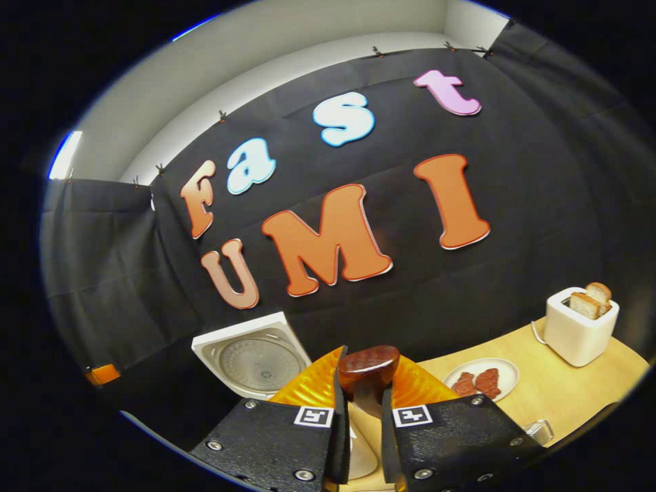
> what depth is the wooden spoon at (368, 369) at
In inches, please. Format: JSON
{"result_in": 3.1}
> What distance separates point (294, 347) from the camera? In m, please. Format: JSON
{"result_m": 0.404}
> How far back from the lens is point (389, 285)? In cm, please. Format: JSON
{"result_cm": 63.2}
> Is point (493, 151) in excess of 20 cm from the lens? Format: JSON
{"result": true}
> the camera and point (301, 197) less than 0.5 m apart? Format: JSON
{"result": false}
